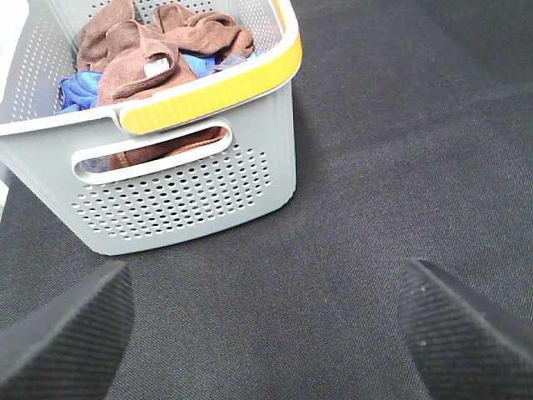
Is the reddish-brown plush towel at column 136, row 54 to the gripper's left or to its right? left
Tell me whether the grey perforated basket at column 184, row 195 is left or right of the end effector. left
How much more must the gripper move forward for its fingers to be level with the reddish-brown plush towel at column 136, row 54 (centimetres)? 41.5
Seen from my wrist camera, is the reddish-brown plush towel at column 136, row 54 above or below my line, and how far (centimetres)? 3.9 up
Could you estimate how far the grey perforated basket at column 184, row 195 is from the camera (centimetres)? 36.6
